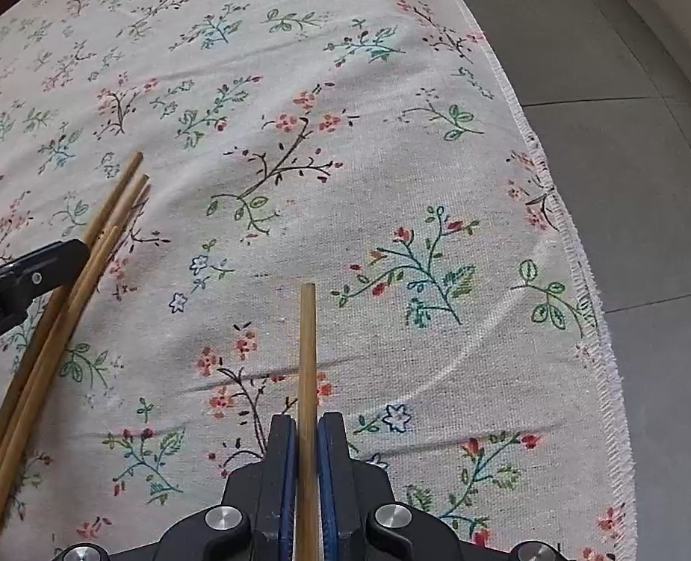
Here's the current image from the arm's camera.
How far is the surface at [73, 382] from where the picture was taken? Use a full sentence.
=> The surface at [73, 382] lies at roughly 177 mm from the camera.
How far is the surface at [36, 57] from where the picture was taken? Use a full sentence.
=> The surface at [36, 57] lies at roughly 311 mm from the camera.
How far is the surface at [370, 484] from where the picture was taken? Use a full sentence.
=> The surface at [370, 484] lies at roughly 90 mm from the camera.
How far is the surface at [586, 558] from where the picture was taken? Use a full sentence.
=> The surface at [586, 558] lies at roughly 112 mm from the camera.
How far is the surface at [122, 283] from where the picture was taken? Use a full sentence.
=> The surface at [122, 283] lies at roughly 189 mm from the camera.
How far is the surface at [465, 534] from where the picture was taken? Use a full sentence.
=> The surface at [465, 534] lies at roughly 125 mm from the camera.
